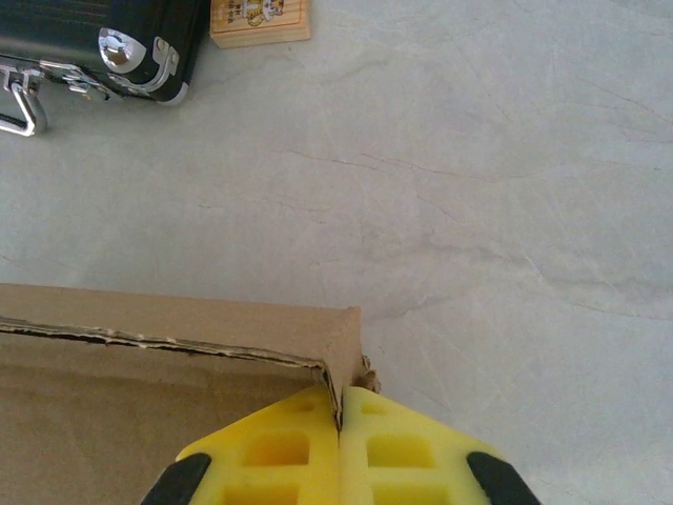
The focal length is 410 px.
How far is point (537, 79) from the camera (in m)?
0.222
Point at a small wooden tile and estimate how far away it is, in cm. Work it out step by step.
Pixel: (242, 23)
Edges: (211, 24), (308, 24)
Span in the image = 308 - 211 = 97 px
Physical span: about 6.0 cm
Depth = focal length * physical span / span in the image = 410 * 6.0 / 97 = 25.4 cm
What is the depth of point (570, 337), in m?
0.209
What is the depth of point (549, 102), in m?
0.220
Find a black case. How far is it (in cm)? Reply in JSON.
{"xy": [113, 49], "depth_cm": 20.1}
